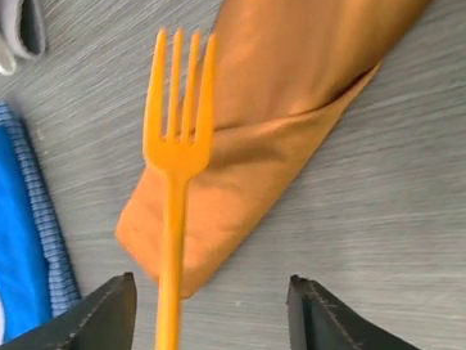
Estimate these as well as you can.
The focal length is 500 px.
Moving forward 4 inches along where it's aimed, does the hand stay short of the fork near (177, 149)? Answer: no
Tell me if the fork near (177, 149) is further right than the fingers. Answer: no
Is the blue towel near (63, 291) rightward of where the gripper currently is? Answer: no
The blue towel near (63, 291) — how far ahead of the fingertips along the approach axis? Measure in inches. Number only. Answer: 7.8
